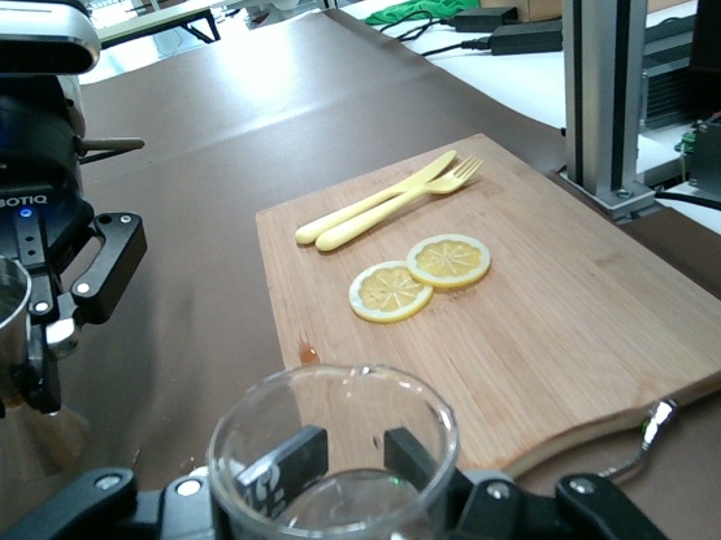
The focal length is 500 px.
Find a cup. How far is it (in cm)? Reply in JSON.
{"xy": [333, 467], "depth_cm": 15.0}
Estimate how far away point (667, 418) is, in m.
0.24
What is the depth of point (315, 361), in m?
0.31
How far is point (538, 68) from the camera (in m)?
0.68
